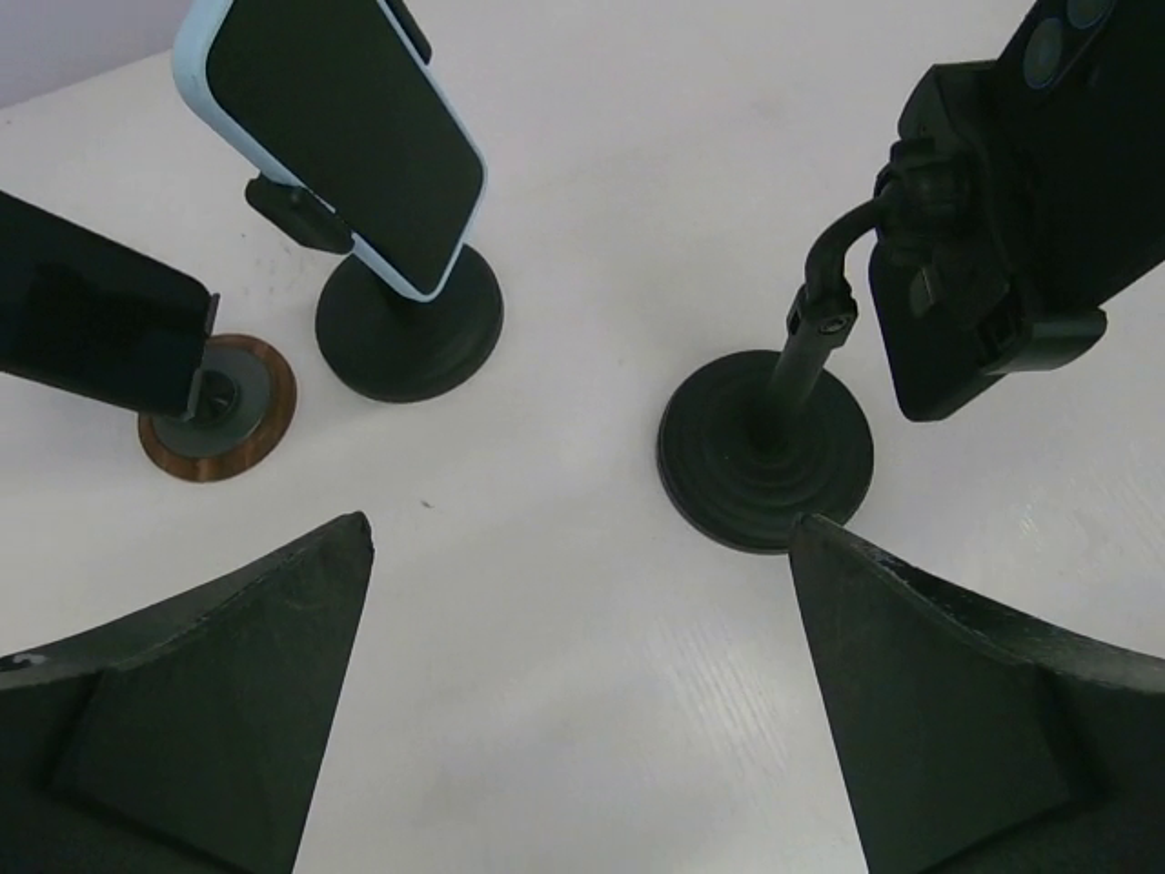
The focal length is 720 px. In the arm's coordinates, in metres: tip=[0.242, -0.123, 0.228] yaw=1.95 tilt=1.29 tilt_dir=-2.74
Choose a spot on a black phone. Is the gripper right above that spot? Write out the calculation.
Black phone: pixel (992, 274)
Spot straight below the gripper: (621, 658)
Offset right in the picture ~ 0.107 m
Offset up in the picture ~ 0.072 m
Picture right, in the arm's axes = (cos(yaw), sin(yaw)) = (cos(1.95), sin(1.95)) = (-0.370, 0.929)
Picture up, in the arm's axes = (-sin(yaw), cos(yaw)) = (-0.929, -0.370)
Move = offset right * picture right + offset up * picture up = 0.107 * (-0.370, 0.929) + 0.072 * (-0.929, -0.370) = (-0.106, 0.073) m
Goal = tip + move = (0.242, -0.123) + (-0.106, 0.073) = (0.136, -0.050) m
Length of the move = sqrt((-0.106)**2 + 0.073**2) = 0.129 m
Lined up (within 0.02 m)? 0.129 >= 0.02, so no
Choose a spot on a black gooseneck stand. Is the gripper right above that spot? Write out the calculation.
Black gooseneck stand: pixel (765, 452)
Spot straight below the gripper: (621, 658)
Offset right in the picture ~ 0.076 m
Offset up in the picture ~ 0.099 m
Picture right, in the arm's axes = (cos(yaw), sin(yaw)) = (cos(1.95), sin(1.95)) = (-0.370, 0.929)
Picture up, in the arm's axes = (-sin(yaw), cos(yaw)) = (-0.929, -0.370)
Move = offset right * picture right + offset up * picture up = 0.076 * (-0.370, 0.929) + 0.099 * (-0.929, -0.370) = (-0.120, 0.034) m
Goal = tip + move = (0.242, -0.123) + (-0.120, 0.034) = (0.122, -0.089) m
Length of the move = sqrt((-0.120)**2 + 0.034**2) = 0.125 m
Lined up (within 0.02 m)? 0.125 >= 0.02, so no
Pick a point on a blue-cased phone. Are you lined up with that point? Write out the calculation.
Blue-cased phone: pixel (346, 137)
Spot straight below the gripper: (621, 658)
Offset right in the picture ~ -0.086 m
Offset up in the picture ~ 0.155 m
Picture right, in the arm's axes = (cos(yaw), sin(yaw)) = (cos(1.95), sin(1.95)) = (-0.370, 0.929)
Picture up, in the arm's axes = (-sin(yaw), cos(yaw)) = (-0.929, -0.370)
Move = offset right * picture right + offset up * picture up = -0.086 * (-0.370, 0.929) + 0.155 * (-0.929, -0.370) = (-0.112, -0.137) m
Goal = tip + move = (0.242, -0.123) + (-0.112, -0.137) = (0.130, -0.260) m
Length of the move = sqrt((-0.112)**2 + (-0.137)**2) = 0.177 m
Lined up (within 0.02 m)? 0.177 >= 0.02, so no
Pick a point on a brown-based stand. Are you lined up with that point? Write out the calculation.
Brown-based stand: pixel (219, 410)
Spot straight below the gripper: (621, 658)
Offset right in the picture ~ -0.227 m
Offset up in the picture ~ 0.136 m
Picture right, in the arm's axes = (cos(yaw), sin(yaw)) = (cos(1.95), sin(1.95)) = (-0.370, 0.929)
Picture up, in the arm's axes = (-sin(yaw), cos(yaw)) = (-0.929, -0.370)
Move = offset right * picture right + offset up * picture up = -0.227 * (-0.370, 0.929) + 0.136 * (-0.929, -0.370) = (-0.042, -0.261) m
Goal = tip + move = (0.242, -0.123) + (-0.042, -0.261) = (0.200, -0.384) m
Length of the move = sqrt((-0.042)**2 + (-0.261)**2) = 0.264 m
Lined up (within 0.02 m)? 0.264 >= 0.02, so no
